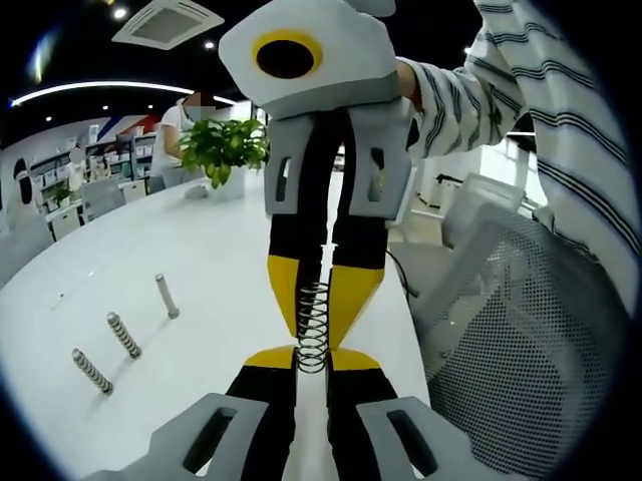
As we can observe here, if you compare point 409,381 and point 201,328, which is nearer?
point 409,381

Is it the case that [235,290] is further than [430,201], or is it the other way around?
[430,201]

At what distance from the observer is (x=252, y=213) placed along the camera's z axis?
587mm

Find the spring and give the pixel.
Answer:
(313, 325)

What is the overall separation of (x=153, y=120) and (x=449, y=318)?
6.813 metres

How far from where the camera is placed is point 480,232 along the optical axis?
18.7 cm

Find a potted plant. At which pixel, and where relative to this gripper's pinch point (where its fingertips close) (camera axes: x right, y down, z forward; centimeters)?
[226,150], offset (-30.0, -38.5, 49.2)

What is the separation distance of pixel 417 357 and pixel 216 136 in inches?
29.63

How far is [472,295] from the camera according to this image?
0.184 metres

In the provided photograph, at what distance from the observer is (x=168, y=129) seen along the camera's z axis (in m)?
1.035

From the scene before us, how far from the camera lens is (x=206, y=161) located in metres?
0.590

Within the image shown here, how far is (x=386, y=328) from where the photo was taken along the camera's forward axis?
8.72 inches

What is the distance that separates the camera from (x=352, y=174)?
0.310ft

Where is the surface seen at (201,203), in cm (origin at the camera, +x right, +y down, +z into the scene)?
(-42.8, -16.8, 70.1)

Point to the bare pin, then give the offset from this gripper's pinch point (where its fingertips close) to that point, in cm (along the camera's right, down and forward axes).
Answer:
(166, 297), offset (-17.7, -0.2, 8.1)

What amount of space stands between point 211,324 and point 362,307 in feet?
0.637

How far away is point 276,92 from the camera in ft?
0.267

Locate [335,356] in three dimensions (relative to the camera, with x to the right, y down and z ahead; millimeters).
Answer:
(10, 53, 94)

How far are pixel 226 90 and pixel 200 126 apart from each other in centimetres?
541.5

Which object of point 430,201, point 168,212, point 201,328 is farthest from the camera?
point 430,201
